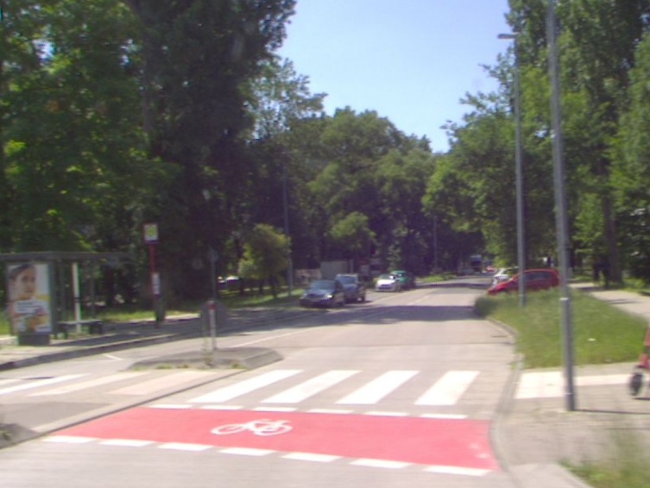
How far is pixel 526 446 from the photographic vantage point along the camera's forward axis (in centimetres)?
742

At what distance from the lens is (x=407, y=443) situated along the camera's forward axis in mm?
7961

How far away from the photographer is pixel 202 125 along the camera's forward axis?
4156 centimetres

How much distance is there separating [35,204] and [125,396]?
2215 centimetres

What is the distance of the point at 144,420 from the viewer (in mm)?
9739

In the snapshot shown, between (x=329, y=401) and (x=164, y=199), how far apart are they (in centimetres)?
3162

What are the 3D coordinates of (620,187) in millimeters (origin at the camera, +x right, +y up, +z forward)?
(15852, 2890, 44499)

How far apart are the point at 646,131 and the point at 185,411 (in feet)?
94.7

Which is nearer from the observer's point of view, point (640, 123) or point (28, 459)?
point (28, 459)

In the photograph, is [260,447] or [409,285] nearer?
[260,447]

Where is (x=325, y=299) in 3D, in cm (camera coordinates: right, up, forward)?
(6, -274, 4341)

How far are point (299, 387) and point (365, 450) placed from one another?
186 inches

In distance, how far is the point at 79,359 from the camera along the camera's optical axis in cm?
1976

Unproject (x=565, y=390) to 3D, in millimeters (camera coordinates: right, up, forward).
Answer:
(3180, -1850, 10865)

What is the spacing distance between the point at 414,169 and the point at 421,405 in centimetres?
6902

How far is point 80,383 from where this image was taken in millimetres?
13517

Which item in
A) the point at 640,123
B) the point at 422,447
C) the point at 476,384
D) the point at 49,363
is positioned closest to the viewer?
the point at 422,447

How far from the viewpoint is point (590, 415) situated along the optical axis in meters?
8.81

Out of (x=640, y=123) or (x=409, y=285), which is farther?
(x=409, y=285)

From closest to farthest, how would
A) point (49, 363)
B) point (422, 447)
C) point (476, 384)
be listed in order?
point (422, 447)
point (476, 384)
point (49, 363)

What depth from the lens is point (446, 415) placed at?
9.54 metres

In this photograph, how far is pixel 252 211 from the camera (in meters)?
75.0

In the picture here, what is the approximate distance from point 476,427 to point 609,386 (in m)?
3.12
